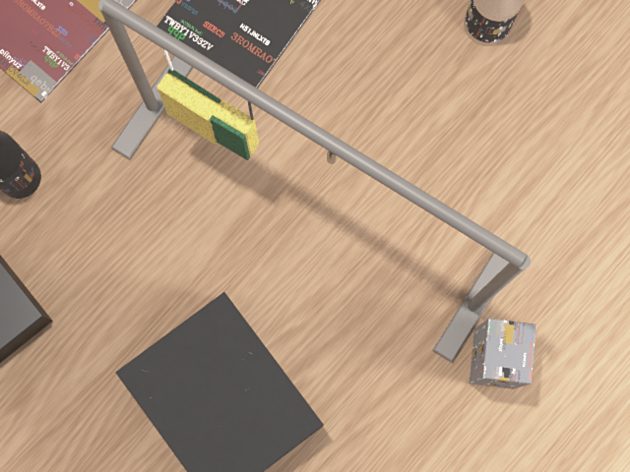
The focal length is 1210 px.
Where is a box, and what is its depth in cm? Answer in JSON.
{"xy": [219, 394], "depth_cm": 151.1}
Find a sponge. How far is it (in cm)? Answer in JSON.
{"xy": [188, 103], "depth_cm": 138.4}
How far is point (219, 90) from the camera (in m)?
1.68
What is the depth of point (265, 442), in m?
1.50
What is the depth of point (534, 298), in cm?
163.4
